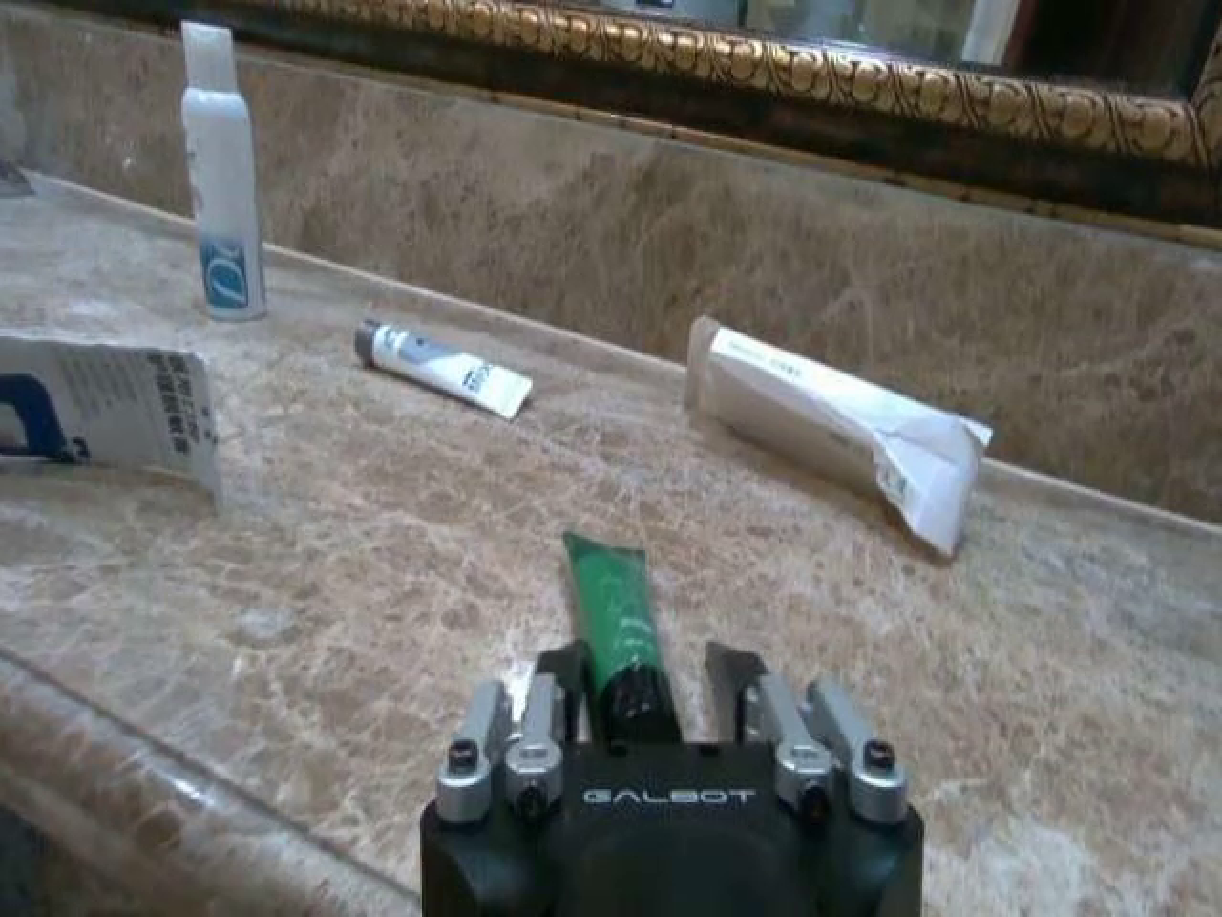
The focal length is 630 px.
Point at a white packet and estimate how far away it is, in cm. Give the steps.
Position in the image: (837, 426)
Endpoints: (688, 384), (969, 492)
Size in the image = sqrt((969 - 688)^2 + (492 - 384)^2) = 301 px
True size ≈ 17.3 cm
Depth = focal length * true size / size in the image = 630 * 17.3 / 301 = 36.2 cm
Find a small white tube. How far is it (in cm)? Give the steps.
Position in the image: (445, 365)
Endpoints: (356, 335), (525, 400)
Size in the image = sqrt((525 - 356)^2 + (400 - 335)^2) = 181 px
True size ≈ 11.6 cm
Depth = focal length * true size / size in the image = 630 * 11.6 / 181 = 40.4 cm
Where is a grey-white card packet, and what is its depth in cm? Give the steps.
Position in the image: (105, 407)
Endpoints: (105, 465), (119, 346)
Size in the image = sqrt((119 - 105)^2 + (465 - 346)^2) = 120 px
True size ≈ 4.9 cm
Depth = focal length * true size / size in the image = 630 * 4.9 / 120 = 25.7 cm
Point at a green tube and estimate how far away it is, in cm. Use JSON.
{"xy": [617, 619], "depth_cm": 21.0}
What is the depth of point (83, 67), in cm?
61.4
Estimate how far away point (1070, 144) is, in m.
0.367
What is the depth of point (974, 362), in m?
0.422
